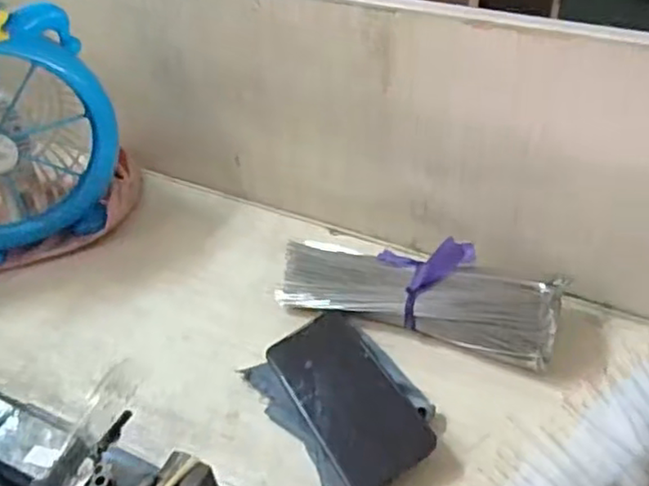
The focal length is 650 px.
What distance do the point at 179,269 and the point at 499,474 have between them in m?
0.380

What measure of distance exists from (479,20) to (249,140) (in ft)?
1.035

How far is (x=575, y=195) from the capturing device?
0.560 meters

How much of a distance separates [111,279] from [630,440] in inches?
20.04

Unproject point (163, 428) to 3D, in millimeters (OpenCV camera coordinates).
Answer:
(-135, 156, 577)

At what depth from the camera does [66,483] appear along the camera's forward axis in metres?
0.374

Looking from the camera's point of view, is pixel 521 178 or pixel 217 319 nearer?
pixel 521 178

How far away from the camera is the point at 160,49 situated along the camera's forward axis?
2.314 ft

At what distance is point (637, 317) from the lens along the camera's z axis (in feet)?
1.924

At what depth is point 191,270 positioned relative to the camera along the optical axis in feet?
2.285

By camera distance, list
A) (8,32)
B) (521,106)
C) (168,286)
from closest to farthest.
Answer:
(521,106), (8,32), (168,286)

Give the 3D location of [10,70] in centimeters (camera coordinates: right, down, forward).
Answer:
(-29.4, -16.3, 62.5)

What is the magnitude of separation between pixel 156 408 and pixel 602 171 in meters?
0.434

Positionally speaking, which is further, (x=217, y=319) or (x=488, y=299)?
(x=217, y=319)

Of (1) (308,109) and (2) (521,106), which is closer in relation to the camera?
(2) (521,106)

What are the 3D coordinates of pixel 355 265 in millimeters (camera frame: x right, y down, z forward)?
(30, 22, 629)

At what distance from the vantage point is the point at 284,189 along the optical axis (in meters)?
0.735

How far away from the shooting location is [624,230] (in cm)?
55.1

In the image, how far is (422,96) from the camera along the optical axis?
0.567 meters

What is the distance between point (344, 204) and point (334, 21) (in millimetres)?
214

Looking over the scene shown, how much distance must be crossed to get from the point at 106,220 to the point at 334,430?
1.194ft

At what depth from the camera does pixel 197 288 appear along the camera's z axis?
675mm

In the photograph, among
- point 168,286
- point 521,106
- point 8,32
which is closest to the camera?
point 521,106
